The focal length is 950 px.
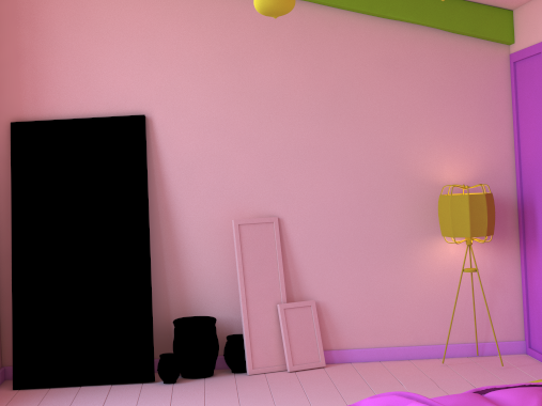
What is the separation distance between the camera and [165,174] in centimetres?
809

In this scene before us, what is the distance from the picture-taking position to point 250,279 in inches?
314

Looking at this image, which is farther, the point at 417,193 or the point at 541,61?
the point at 417,193

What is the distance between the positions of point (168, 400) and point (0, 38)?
3.38 m

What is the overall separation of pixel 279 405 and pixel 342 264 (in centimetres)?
175

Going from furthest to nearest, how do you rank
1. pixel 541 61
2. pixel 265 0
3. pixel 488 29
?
pixel 488 29
pixel 541 61
pixel 265 0

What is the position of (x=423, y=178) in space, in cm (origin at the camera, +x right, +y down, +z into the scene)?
(131, -21, 825)

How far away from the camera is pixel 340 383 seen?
24.5 feet

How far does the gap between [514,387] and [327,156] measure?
10.5 feet

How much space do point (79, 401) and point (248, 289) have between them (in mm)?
1685

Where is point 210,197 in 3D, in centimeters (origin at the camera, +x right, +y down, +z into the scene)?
(-52, -5, 812)

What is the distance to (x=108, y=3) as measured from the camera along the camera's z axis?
26.3 feet

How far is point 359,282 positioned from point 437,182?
109 cm

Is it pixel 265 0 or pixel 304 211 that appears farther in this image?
pixel 304 211

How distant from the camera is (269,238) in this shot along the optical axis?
809cm

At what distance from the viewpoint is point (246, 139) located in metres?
8.13

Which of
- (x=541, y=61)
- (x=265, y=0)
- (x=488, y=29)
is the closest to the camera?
(x=265, y=0)

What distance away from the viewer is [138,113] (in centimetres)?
806

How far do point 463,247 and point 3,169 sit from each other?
13.1 ft

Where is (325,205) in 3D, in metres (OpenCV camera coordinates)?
(0.46, 0.02, 8.20)

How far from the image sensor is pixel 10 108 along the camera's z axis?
7973mm

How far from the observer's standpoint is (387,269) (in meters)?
8.25

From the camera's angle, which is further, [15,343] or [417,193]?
[417,193]
